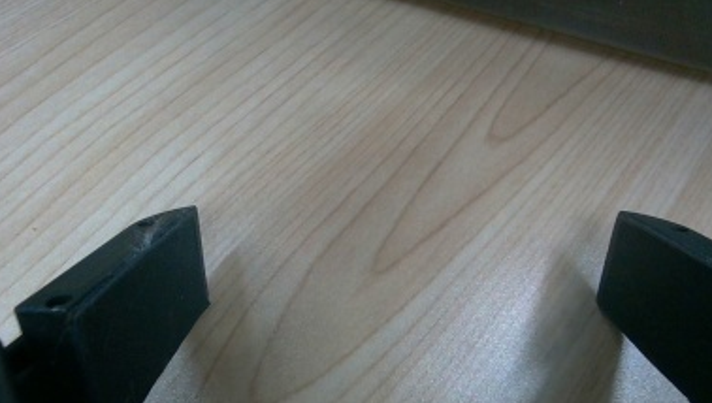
Is distance camera to the spot at (692, 61) smaller than 5 centimeters? Write 1 for yes and 0 for no.
Answer:
0
Give me the depth of the spot at (185, 247). Answer in centimeters.
Answer:
7.8
what's the gap in depth from the spot at (390, 247) to the spot at (336, 98)
Answer in centimeters.
Answer:
2.1
More than 20 centimeters between the camera and the spot at (12, 196)? Write 1 for yes and 0 for no.
Answer:
0
Give me the depth of the spot at (507, 183). Answer in centimeters.
Answer:
10.9
Depth to the spot at (682, 46), please. Answer in centimeters.
Answer:
12.6
